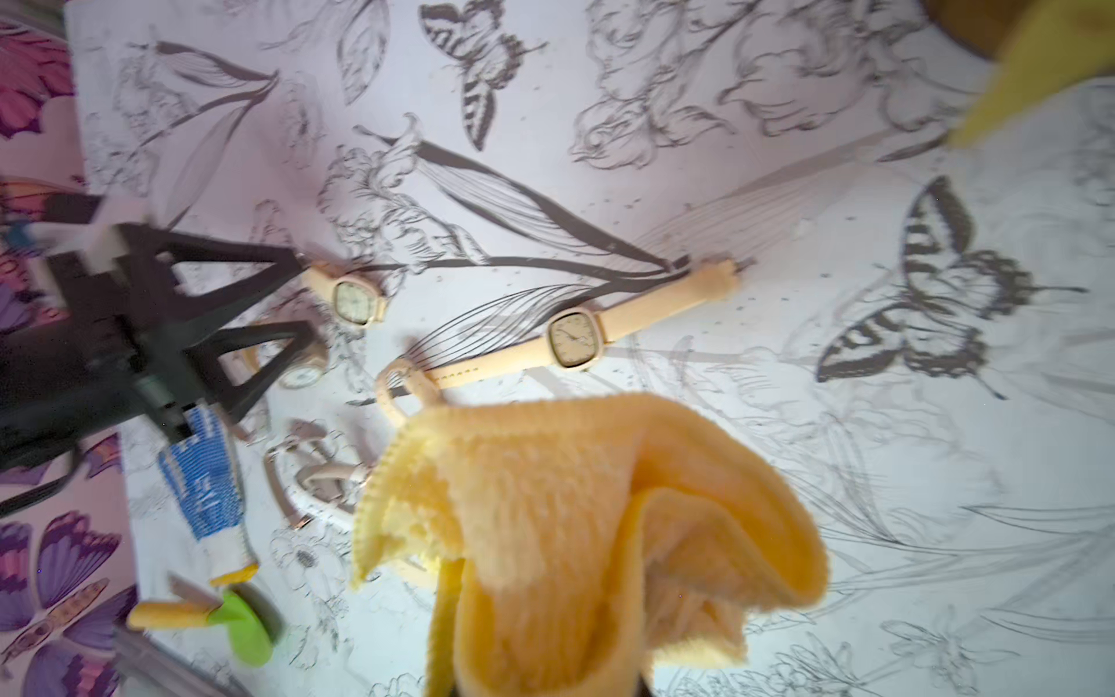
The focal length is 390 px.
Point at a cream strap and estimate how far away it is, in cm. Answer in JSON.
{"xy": [714, 281], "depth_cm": 19.6}
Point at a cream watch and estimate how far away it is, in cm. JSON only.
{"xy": [582, 330], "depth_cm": 22.5}
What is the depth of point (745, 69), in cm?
18.7
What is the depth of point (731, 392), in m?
0.204
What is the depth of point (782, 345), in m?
0.193
